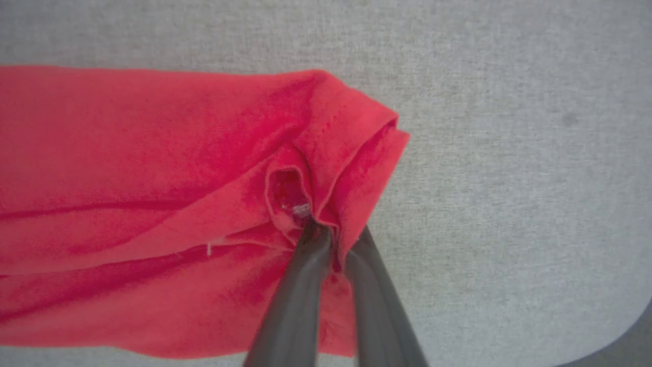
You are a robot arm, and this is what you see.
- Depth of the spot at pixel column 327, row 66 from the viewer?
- Looks like 105 mm.
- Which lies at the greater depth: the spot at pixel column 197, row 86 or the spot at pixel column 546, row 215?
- It's the spot at pixel column 546, row 215.
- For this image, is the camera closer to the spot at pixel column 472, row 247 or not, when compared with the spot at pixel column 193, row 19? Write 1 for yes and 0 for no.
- 0
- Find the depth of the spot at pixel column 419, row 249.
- Close to 124 mm.
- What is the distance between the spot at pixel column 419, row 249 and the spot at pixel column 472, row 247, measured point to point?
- It's about 28 mm.
